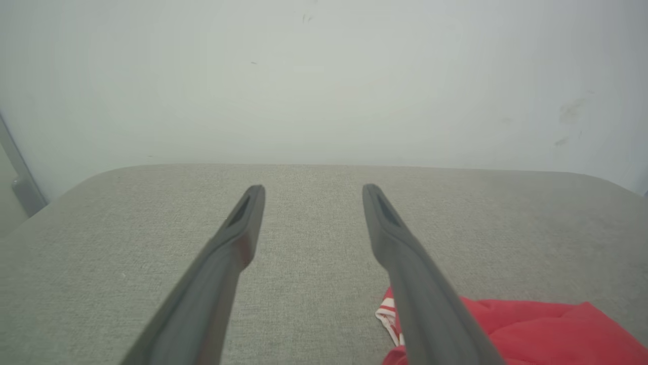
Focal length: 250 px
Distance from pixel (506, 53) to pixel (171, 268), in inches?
29.5
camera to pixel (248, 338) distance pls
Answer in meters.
0.191
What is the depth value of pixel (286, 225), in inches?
12.0
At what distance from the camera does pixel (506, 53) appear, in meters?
0.557
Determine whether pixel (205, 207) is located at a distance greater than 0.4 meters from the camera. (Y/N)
N.
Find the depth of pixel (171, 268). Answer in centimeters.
24.2
